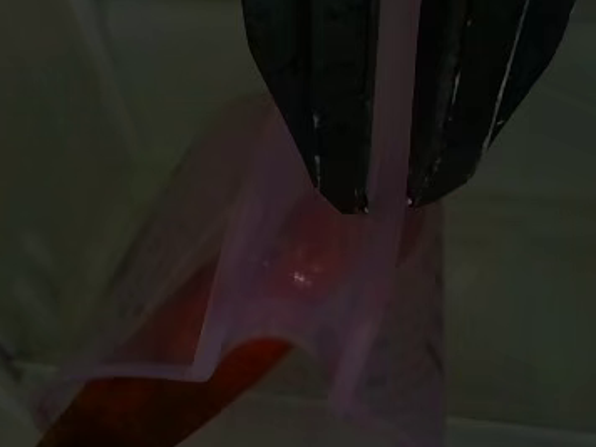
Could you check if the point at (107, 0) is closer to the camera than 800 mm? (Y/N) Y
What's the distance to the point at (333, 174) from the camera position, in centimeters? 9.0 cm
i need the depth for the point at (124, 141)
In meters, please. 0.483 m
